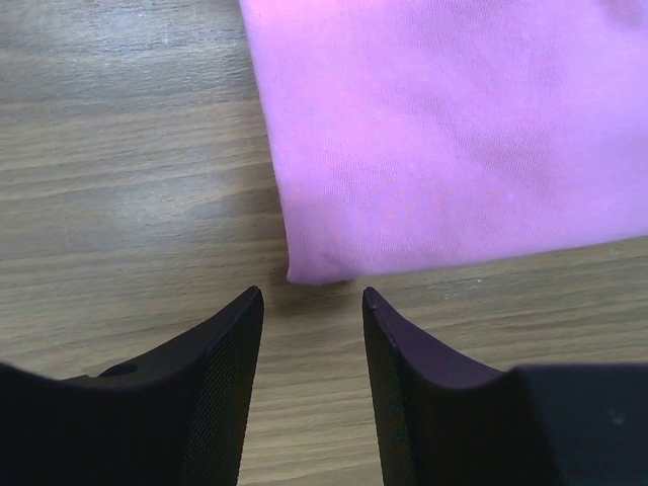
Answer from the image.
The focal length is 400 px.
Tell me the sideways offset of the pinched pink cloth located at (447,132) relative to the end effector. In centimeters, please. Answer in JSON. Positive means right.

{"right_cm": 4.9}

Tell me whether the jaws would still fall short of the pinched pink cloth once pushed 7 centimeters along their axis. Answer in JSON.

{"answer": false}

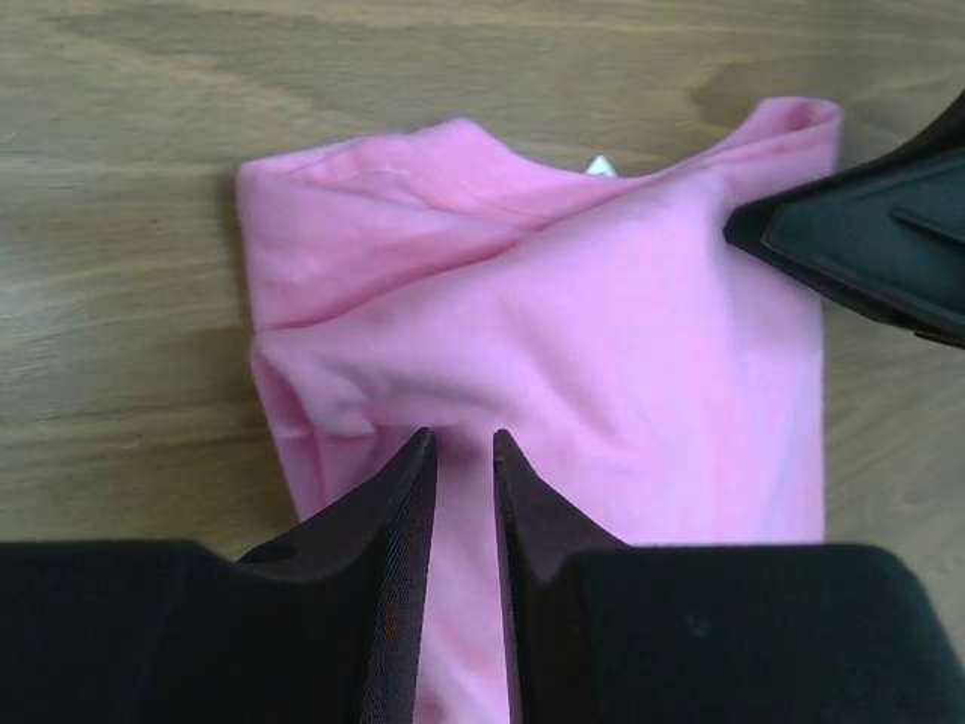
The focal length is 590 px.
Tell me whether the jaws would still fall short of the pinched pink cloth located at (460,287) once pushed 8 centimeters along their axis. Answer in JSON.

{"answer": false}

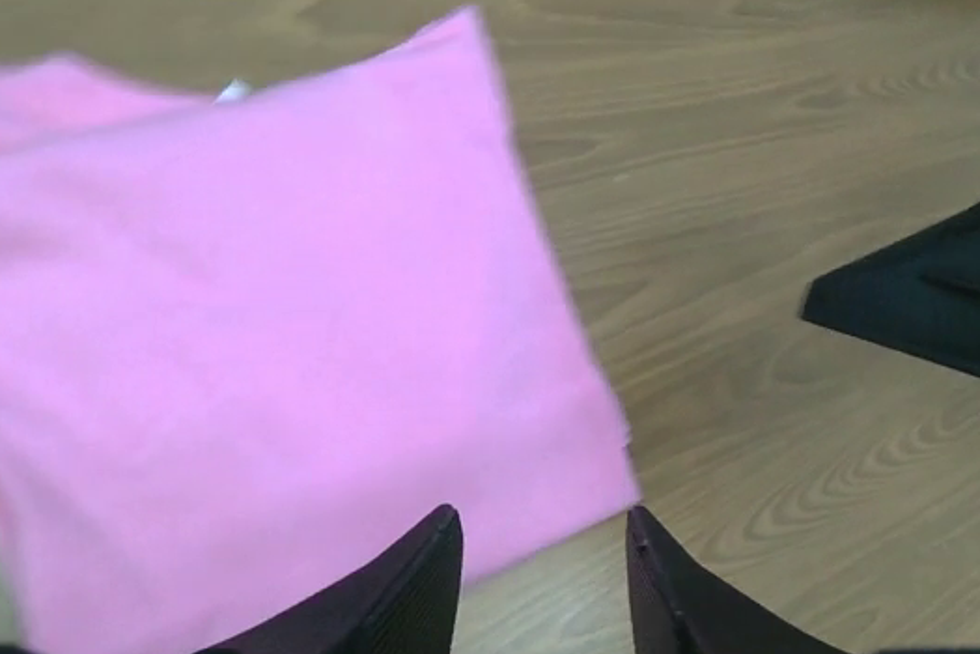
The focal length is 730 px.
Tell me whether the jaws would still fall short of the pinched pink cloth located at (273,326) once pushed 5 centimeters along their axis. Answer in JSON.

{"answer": true}

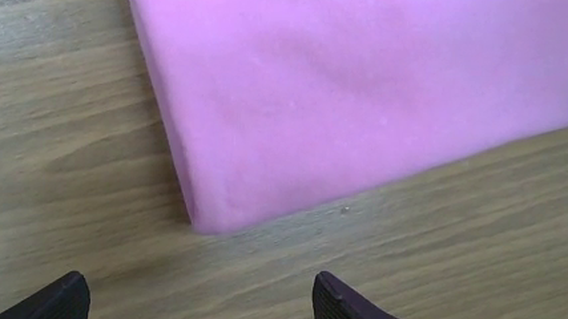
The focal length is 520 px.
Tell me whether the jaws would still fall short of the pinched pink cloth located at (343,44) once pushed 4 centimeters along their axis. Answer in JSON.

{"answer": true}

